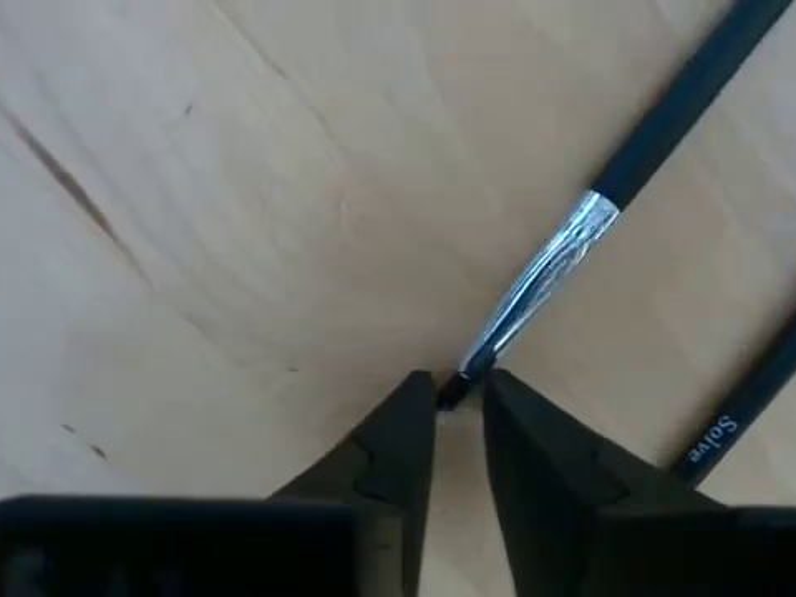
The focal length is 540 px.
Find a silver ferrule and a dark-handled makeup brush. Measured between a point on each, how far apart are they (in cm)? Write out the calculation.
Silver ferrule: pixel (594, 214), depth ≈ 9.4 cm
Dark-handled makeup brush: pixel (738, 33), depth ≈ 8.8 cm
Difference in the image plane ≈ 3.7 cm
Depth difference = 9.4 − 8.8 = 0.6 cm
Straight-line distance = √(difference in the image plane² + depth difference²) = √(3.7² + 0.6²) = 3.7 cm
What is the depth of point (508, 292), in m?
0.097
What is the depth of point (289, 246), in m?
0.091
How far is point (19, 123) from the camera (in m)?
0.087
